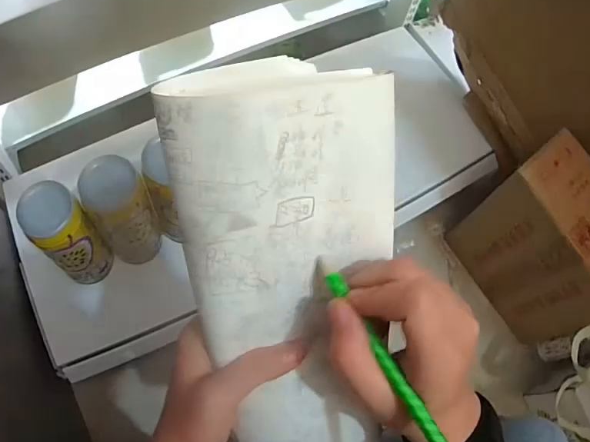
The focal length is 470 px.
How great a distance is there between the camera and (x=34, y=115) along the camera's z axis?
0.77 metres

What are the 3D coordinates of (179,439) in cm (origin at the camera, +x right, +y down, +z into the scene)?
(-6.2, 12.8, 24.5)

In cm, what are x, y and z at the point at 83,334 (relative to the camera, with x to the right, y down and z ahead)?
(-30.3, 17.6, 63.2)

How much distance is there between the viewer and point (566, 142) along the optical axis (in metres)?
0.65

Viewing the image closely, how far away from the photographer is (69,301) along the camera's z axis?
64.5 cm

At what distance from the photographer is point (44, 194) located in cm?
50.6

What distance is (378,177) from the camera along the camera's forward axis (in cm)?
22.6

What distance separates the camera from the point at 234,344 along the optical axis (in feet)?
0.78

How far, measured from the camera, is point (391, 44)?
0.90 m

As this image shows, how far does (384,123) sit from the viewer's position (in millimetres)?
212

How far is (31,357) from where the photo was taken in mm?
561
